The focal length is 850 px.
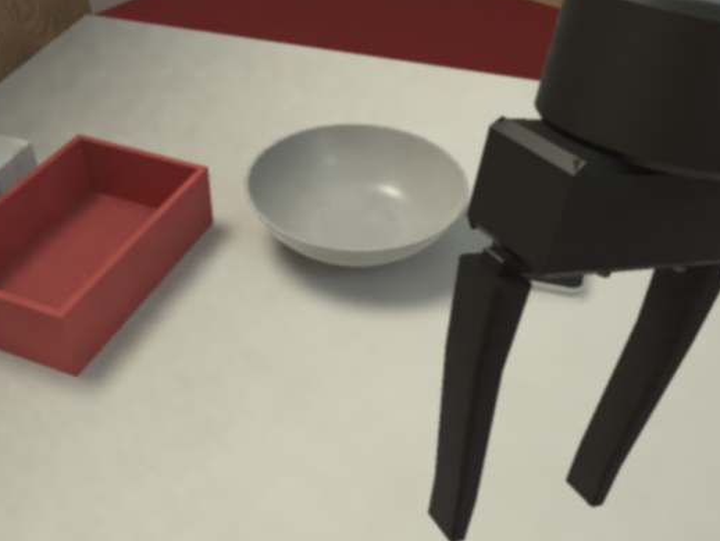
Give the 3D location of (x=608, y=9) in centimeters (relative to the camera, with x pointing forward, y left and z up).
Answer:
(23.5, -6.8, 7.2)

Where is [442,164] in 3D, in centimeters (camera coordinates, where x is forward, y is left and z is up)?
(69.1, -6.7, 8.6)

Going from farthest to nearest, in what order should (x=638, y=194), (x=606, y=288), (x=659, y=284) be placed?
(x=606, y=288) → (x=659, y=284) → (x=638, y=194)

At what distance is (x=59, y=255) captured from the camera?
645 millimetres

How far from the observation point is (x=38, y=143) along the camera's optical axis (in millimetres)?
770

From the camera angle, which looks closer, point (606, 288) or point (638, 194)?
point (638, 194)

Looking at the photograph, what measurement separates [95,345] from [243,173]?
23.7cm

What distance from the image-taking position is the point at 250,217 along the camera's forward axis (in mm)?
695

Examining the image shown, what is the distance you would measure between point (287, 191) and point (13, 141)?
23.3 centimetres

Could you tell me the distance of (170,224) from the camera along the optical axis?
62.0 cm

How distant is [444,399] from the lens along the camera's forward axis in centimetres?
29.7

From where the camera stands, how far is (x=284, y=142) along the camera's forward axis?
2.292 feet

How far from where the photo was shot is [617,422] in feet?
1.11

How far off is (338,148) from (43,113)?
0.997 ft

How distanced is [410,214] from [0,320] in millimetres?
322

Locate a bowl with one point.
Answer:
[356,192]

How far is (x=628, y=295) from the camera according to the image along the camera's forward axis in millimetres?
636

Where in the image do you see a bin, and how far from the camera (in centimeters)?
(64,251), 64.9 centimeters
